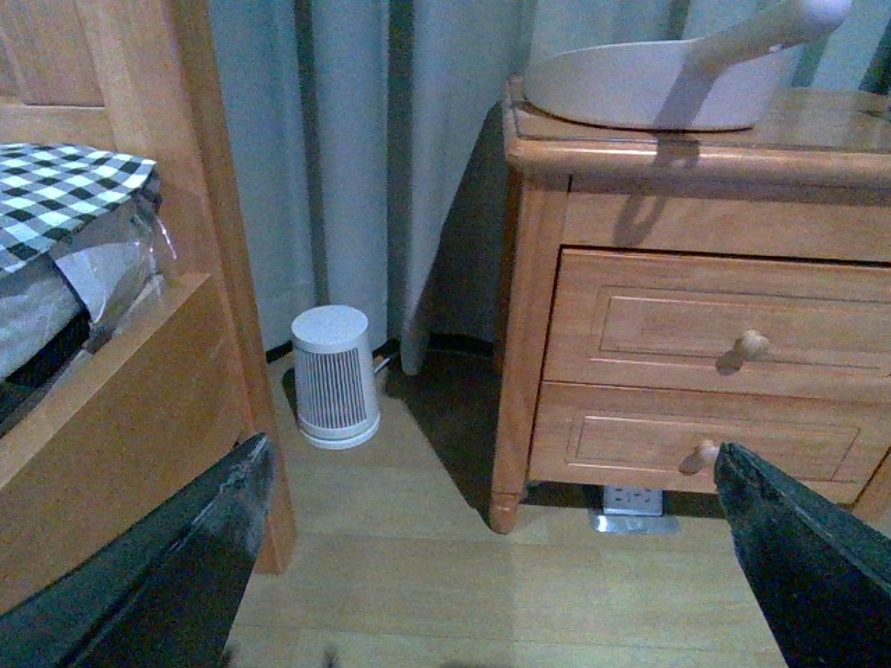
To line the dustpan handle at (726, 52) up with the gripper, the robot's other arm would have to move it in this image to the left.
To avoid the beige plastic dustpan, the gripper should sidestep left.
